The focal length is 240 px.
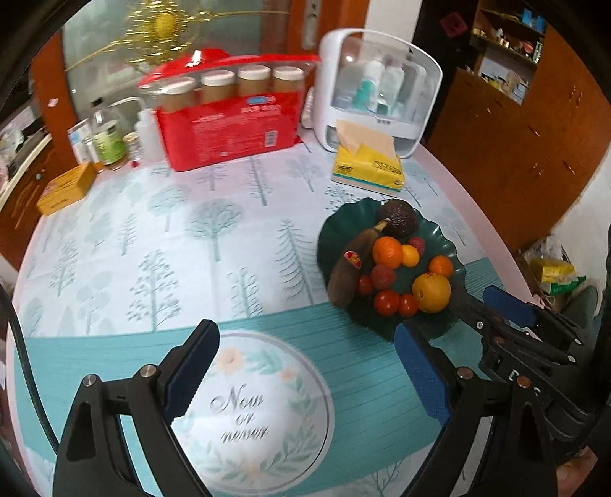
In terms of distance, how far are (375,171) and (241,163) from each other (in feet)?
0.863

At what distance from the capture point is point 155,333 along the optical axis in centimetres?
24.0

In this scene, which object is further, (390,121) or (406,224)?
(390,121)

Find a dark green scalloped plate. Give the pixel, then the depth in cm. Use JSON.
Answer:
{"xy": [328, 237], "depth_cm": 32.4}

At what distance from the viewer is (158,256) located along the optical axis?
0.300 metres

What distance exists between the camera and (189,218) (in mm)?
345

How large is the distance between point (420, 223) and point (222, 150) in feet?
1.291

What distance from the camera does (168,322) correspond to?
0.251 m

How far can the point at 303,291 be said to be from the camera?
0.297m

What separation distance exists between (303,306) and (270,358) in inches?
2.96

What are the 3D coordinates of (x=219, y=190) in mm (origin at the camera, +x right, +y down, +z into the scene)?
(-151, -120, 386)

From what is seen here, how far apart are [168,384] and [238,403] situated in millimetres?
189

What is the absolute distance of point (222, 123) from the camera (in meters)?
0.352

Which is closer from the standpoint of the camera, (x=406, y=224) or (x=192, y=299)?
(x=192, y=299)

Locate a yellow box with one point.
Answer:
[65, 189]

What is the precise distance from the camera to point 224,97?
31.4cm

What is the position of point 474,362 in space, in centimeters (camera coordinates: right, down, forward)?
(25.2, 15.3, 25.5)

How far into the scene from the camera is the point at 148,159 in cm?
42.2

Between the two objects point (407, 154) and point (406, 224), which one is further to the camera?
point (407, 154)
